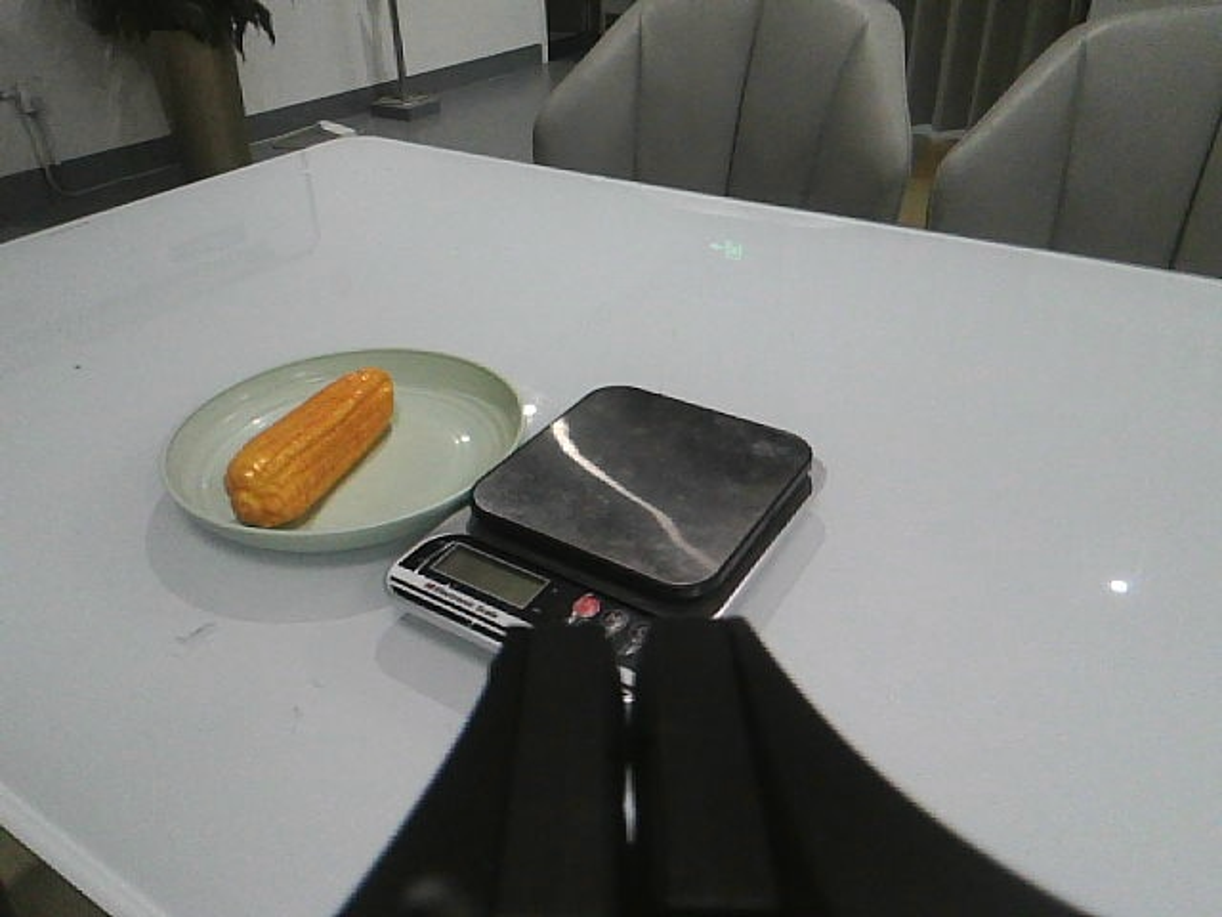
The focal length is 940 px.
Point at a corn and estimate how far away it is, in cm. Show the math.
Position in the image: (294, 463)
Edge pixels: (284, 417), (342, 475)
Apparent size = √((342 − 284)² + (475 − 417)²) = 82 px
Physical size ≈ 4.3 cm
Depth = focal length × physical size / apparent size = 940 × 4.3 / 82 = 49.3 cm
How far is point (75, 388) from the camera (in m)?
0.636
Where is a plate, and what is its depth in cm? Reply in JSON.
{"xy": [455, 421], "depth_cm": 57.6}
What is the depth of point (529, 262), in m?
0.818
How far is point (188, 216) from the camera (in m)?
0.931
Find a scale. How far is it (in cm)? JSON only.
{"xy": [638, 511], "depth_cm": 44.5}
